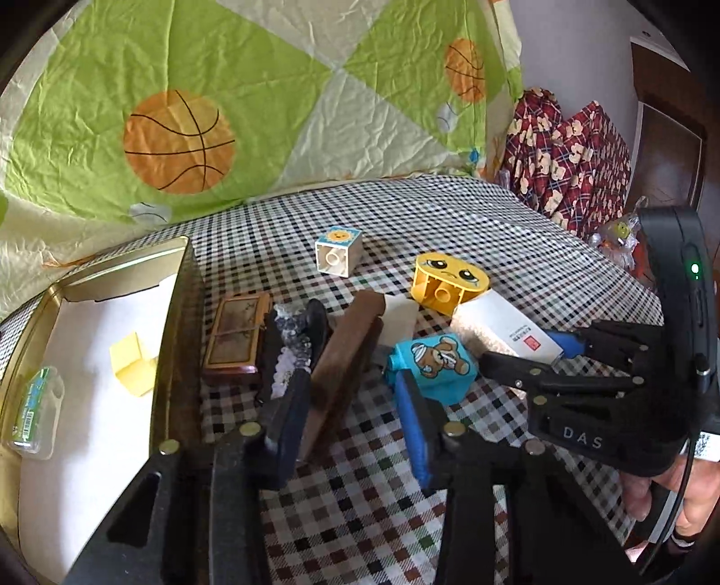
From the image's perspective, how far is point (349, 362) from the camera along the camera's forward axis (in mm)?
130

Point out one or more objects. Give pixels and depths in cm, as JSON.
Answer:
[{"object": "brown wooden block", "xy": [347, 360], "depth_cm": 13.1}]

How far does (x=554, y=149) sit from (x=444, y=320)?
2.531ft

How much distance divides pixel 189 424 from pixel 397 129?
507 millimetres

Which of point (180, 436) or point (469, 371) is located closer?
point (180, 436)

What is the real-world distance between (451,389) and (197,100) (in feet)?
1.346

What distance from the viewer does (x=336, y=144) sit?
1.257 feet

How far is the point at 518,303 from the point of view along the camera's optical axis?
0.740ft

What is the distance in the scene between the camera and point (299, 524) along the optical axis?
3.92 inches

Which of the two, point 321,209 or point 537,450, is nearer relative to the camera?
point 537,450

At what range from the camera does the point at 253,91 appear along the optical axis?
26.7cm

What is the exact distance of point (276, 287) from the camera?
0.237m

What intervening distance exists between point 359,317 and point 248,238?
0.745 ft

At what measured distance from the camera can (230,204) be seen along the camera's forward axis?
14.50 inches

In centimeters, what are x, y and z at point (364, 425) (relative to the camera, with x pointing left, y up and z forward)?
(-0.7, -6.6, 14.4)

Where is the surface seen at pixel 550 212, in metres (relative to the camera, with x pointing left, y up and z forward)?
(-0.583, 0.280, 0.618)

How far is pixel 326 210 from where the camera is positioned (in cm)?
36.2

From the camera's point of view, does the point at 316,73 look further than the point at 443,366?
Yes
